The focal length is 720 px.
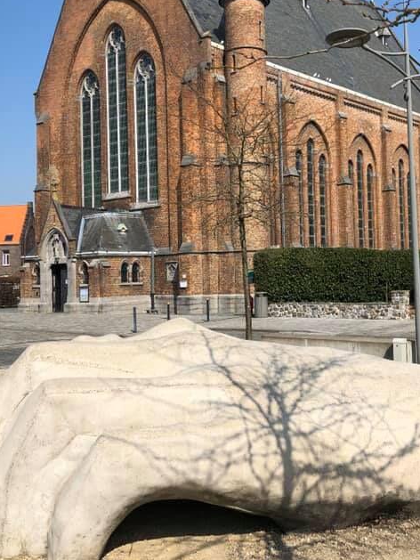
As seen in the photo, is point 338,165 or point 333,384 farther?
point 338,165

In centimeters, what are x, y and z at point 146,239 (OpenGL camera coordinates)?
(-295, 187, -3364)

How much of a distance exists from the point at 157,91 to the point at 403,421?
30.2m

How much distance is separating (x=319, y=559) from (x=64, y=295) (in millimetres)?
31564

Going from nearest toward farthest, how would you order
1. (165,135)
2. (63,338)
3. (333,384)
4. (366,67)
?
(333,384) < (63,338) < (165,135) < (366,67)

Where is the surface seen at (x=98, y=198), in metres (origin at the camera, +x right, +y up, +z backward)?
(-5.68, 4.19, -36.97)

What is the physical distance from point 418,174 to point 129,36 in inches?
812

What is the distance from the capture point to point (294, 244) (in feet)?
110

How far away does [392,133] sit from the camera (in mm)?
42088

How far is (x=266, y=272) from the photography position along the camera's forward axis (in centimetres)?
2817

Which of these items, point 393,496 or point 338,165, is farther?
point 338,165

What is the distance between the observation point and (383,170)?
135 ft

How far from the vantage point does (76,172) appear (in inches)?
1485

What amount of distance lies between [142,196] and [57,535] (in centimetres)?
3102

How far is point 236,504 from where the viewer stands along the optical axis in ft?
14.6

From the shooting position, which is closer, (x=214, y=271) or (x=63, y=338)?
(x=63, y=338)

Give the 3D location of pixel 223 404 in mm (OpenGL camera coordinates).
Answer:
(92, -814, -4770)

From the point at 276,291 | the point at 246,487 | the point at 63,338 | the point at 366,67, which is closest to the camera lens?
the point at 246,487

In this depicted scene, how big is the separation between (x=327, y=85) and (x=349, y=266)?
13.5 meters

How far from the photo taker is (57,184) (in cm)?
3789

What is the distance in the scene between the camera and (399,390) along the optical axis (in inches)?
203

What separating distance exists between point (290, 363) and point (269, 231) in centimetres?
2571

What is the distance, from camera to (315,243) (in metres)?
36.1
